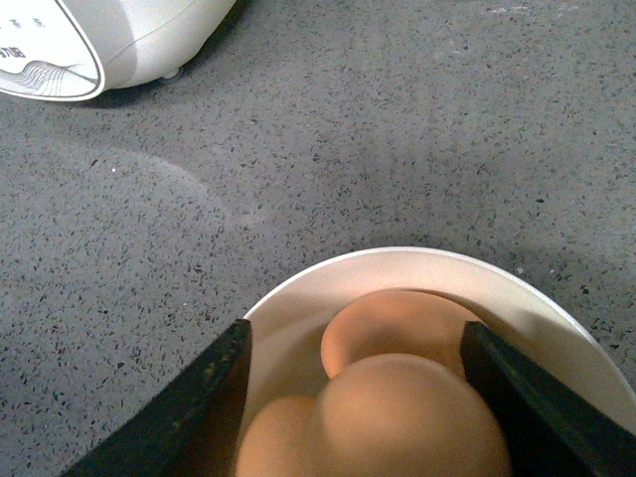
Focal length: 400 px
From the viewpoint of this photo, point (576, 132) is 18 cm away.
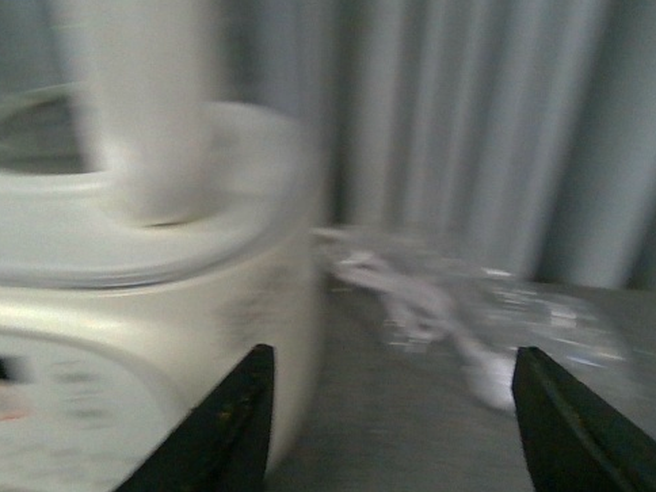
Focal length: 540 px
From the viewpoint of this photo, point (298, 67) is 39 cm away.
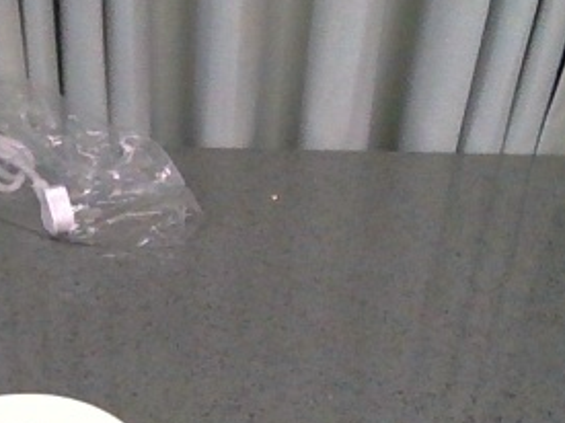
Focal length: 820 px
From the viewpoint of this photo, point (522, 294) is 54 cm away.
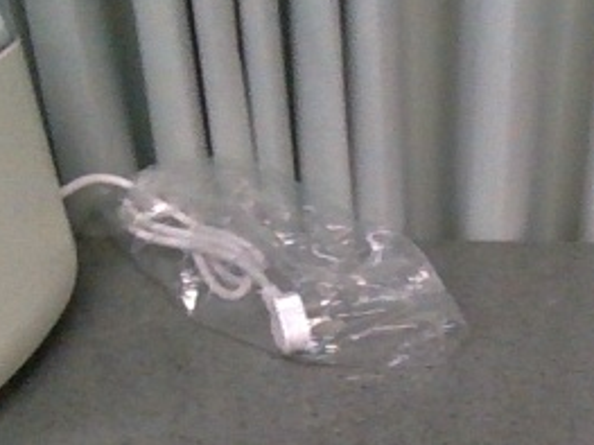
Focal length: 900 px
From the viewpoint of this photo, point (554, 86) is 61 cm away.
